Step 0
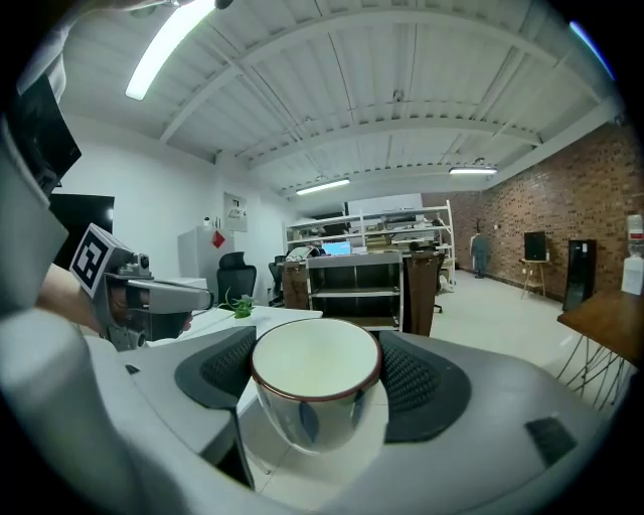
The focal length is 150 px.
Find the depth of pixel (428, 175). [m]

3.08

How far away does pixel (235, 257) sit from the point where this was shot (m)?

1.41

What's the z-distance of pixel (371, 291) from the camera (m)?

1.16

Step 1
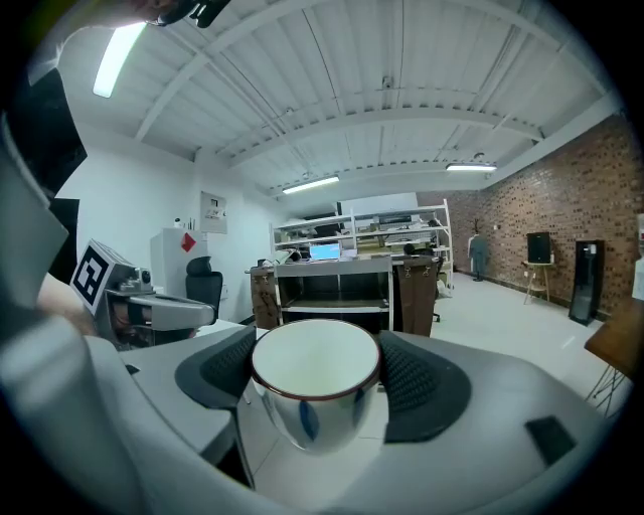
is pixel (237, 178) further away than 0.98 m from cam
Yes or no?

yes

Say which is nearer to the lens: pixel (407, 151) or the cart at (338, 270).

cart at (338, 270)

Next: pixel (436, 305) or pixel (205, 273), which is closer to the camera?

pixel (205, 273)

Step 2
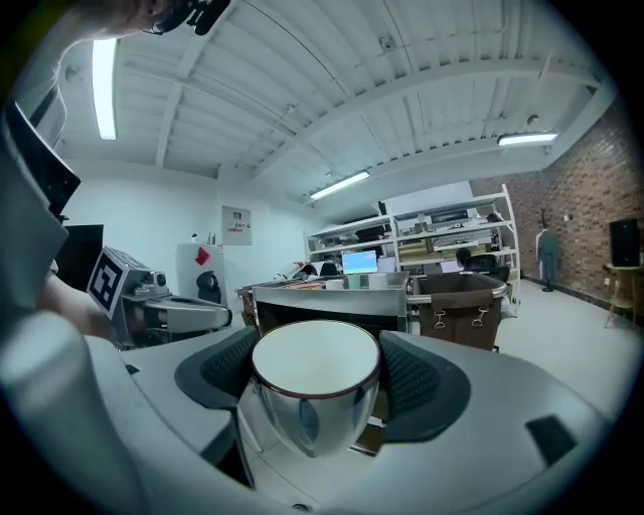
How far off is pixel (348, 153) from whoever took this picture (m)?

2.20

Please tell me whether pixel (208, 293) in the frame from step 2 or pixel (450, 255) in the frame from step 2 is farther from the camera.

pixel (450, 255) in the frame from step 2

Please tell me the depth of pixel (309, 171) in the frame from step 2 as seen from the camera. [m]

2.66

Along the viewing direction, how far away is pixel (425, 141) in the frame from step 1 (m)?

1.91

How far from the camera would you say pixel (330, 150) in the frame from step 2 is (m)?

2.11

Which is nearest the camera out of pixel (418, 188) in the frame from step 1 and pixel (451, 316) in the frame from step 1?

pixel (451, 316) in the frame from step 1

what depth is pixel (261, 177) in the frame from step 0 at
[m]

3.09

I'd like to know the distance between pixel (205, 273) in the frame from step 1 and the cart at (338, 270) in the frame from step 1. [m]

1.13

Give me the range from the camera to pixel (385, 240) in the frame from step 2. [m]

2.43

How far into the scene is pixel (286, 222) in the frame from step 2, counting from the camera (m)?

3.22

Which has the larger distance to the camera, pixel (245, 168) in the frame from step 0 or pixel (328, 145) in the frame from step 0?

pixel (245, 168) in the frame from step 0

